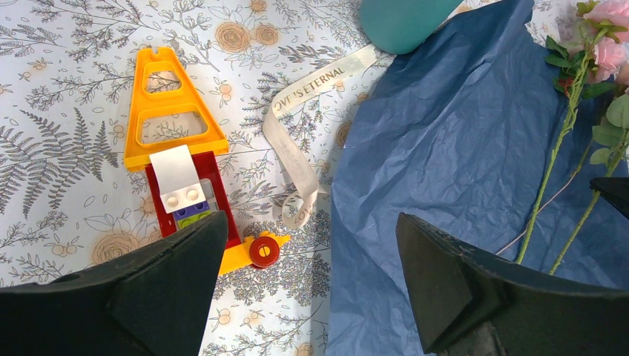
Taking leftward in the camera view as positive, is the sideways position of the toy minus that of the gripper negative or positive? Positive
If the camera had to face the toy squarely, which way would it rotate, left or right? Left
